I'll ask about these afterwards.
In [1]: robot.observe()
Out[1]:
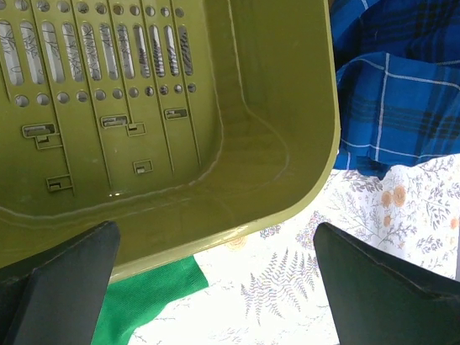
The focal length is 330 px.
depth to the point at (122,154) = 12.3 inches.
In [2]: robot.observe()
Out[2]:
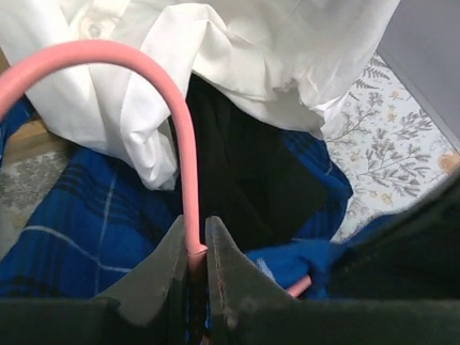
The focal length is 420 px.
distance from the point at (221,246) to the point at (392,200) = 19.4 inches.
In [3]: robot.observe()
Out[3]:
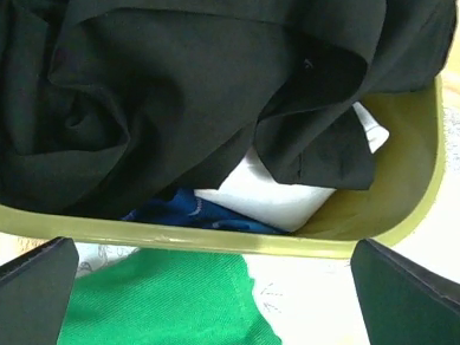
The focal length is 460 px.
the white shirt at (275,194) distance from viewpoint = 10.0 inches.
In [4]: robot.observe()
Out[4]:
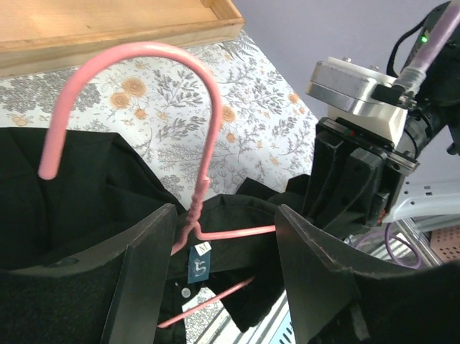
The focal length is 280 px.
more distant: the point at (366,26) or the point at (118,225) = The point at (366,26).
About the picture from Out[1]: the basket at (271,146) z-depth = 12.0 inches.
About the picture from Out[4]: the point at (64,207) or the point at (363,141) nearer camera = The point at (363,141).
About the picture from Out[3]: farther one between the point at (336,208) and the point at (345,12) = The point at (336,208).
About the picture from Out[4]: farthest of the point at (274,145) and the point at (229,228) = The point at (274,145).
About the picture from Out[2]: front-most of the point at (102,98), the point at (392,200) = The point at (102,98).
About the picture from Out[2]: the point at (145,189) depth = 17.3 inches.
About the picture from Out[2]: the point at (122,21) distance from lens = 15.3 inches.
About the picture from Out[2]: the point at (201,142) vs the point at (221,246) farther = The point at (201,142).
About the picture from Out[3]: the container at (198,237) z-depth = 7.3 inches.
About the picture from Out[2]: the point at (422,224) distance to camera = 6.4 inches.
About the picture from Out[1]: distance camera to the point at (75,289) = 4.0 inches.
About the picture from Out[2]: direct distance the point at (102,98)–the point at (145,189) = 4.9 inches.
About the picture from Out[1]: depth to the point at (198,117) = 14.0 inches.
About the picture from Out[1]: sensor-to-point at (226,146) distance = 14.3 inches.
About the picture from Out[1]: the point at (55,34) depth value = 11.1 inches.
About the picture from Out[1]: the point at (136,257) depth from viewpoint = 6.8 inches.
